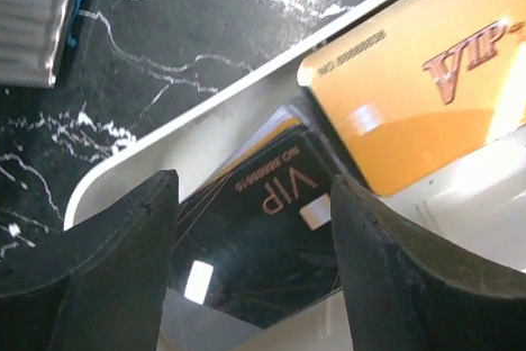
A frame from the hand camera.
The side offset from the fingertips to the black card at (245, 234) works out to 0.2 cm left.
The estimated depth of the black card at (245, 234) from the camera is 16.7 cm.
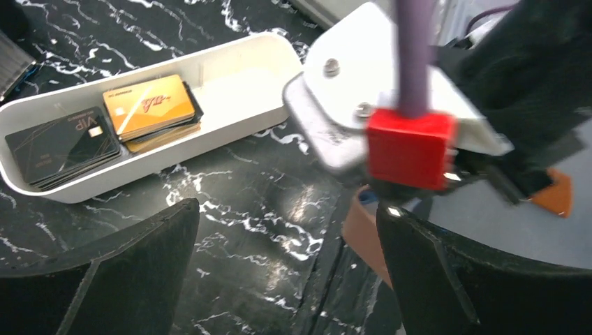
The side offset from the fingertips to the black card at (68, 143) works out to 22.7 cm left.
The estimated depth of the black card at (68, 143) from the camera is 30.8 cm.
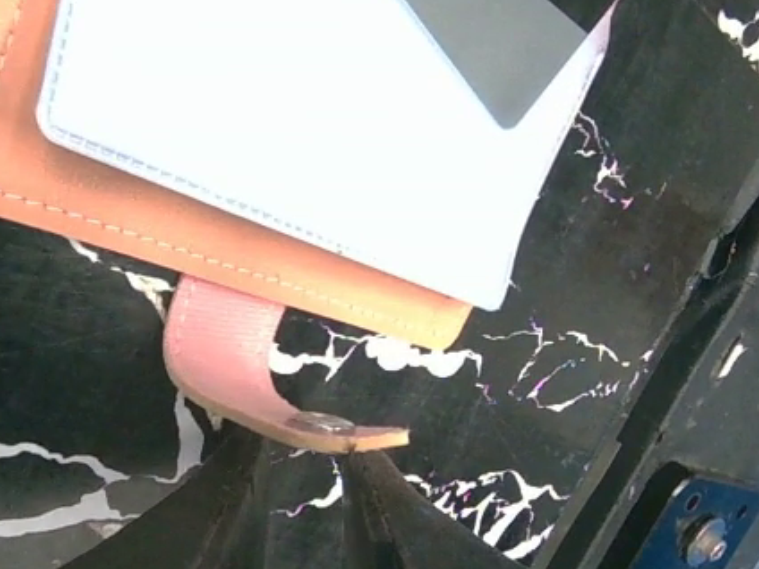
The side offset from the fingertips to the tan-orange leather card holder at (2, 169) works out to 3.8 cm left.
The estimated depth of the tan-orange leather card holder at (2, 169) from the camera is 10.1 cm.
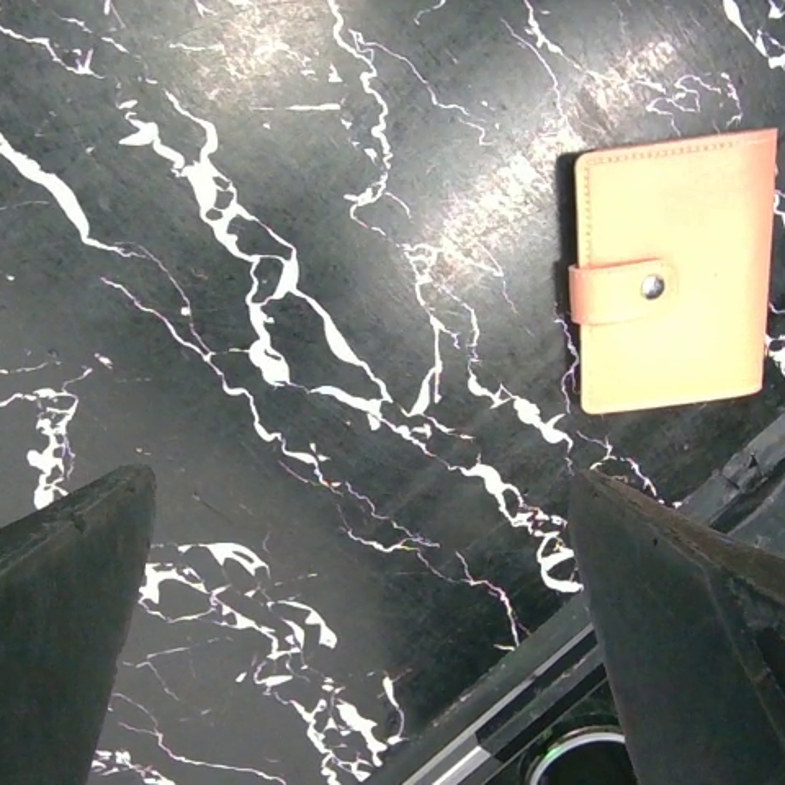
The side offset from the fingertips to the card holder at (677, 197) works out to 11.9 cm right.
The estimated depth of the card holder at (677, 197) from the camera is 26.6 cm.
